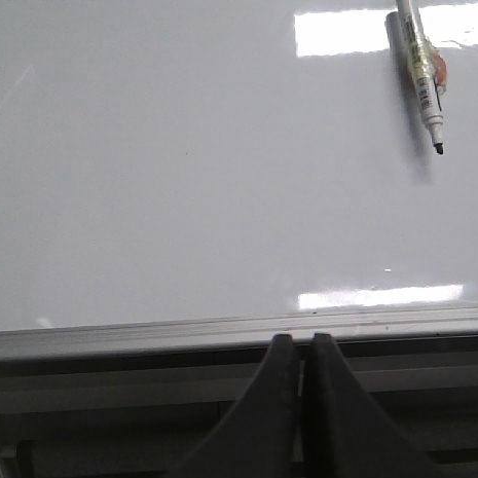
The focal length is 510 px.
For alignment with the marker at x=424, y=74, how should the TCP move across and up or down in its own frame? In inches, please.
3.5 inches to the right and 1.8 inches up

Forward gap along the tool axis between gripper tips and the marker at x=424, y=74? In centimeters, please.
approx. 27.4 centimeters

